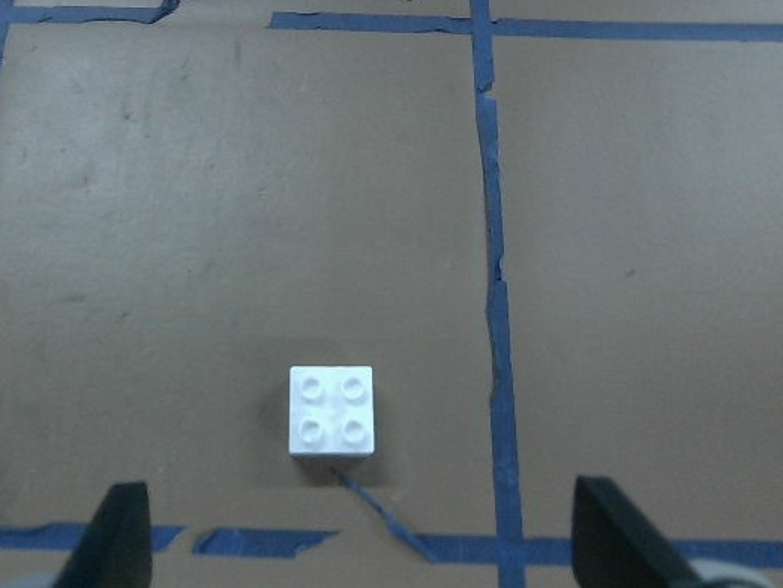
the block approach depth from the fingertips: 0.10 m
